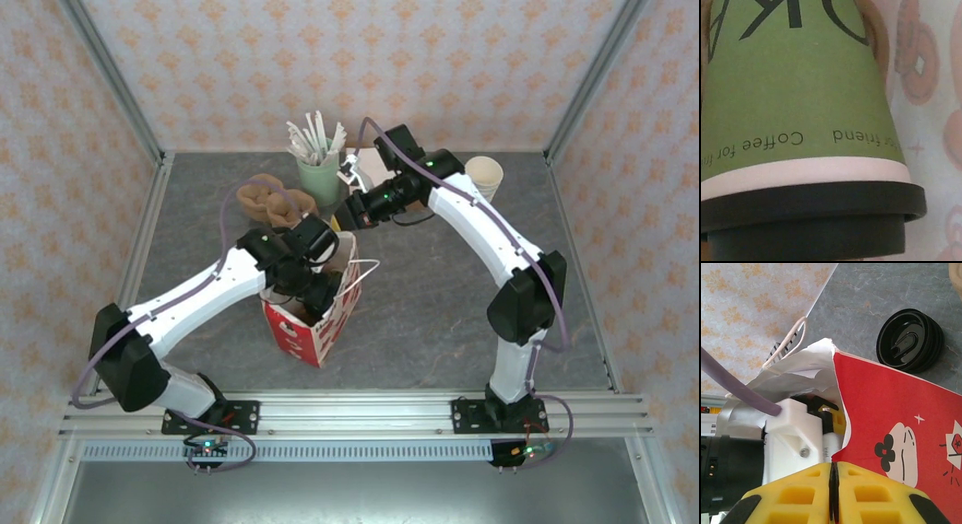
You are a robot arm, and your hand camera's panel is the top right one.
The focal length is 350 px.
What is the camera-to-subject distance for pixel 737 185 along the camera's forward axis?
92mm

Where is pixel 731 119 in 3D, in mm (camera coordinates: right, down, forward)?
(-29, -3, 101)

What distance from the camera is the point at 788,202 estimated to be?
0.283 ft

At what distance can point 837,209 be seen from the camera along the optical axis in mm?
87

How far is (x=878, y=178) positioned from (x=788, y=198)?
1.03 inches

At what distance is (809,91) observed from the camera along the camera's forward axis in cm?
10.1

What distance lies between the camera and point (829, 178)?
9.1 cm

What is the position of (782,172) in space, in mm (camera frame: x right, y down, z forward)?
(-13, 11, 91)

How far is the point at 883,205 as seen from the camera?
0.302ft

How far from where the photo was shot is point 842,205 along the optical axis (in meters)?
0.088

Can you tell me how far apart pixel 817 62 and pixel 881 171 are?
0.037 meters

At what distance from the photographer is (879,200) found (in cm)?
9.2

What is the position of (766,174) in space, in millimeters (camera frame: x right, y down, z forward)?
(-17, 12, 91)

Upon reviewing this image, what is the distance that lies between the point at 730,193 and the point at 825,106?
1.40 inches

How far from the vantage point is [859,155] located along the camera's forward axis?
9.7 centimetres
